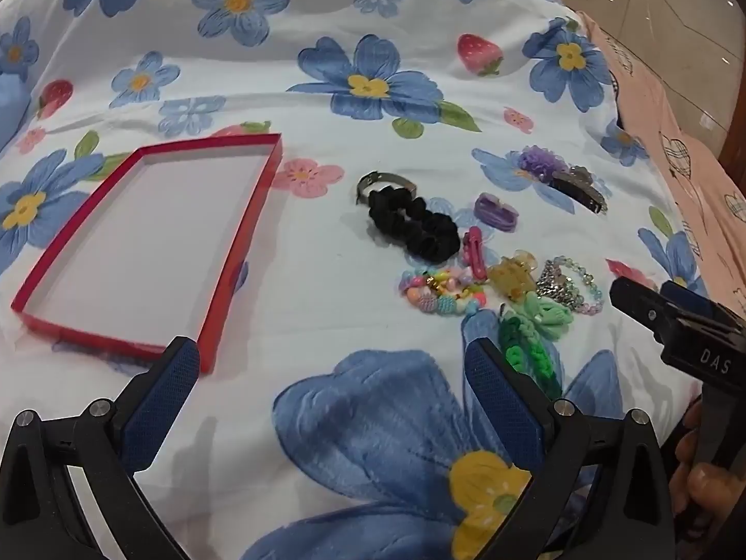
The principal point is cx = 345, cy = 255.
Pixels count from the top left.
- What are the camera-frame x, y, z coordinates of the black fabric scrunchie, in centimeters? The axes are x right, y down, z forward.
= [7.9, -1.2, 25.3]
